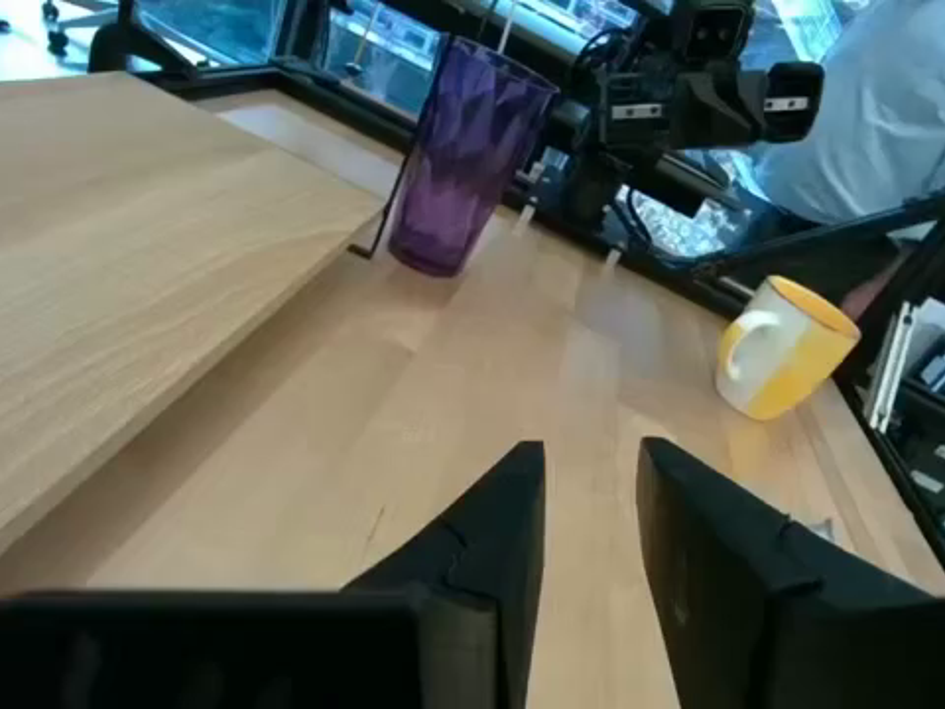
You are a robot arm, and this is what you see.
**If the arm must grab whichever item is horizontally nearer the left edge of the image, which does it take, the purple tumbler or the mug?**
The purple tumbler.

**Swinging the camera right or left: which one points it more away from the mug?**
Left.

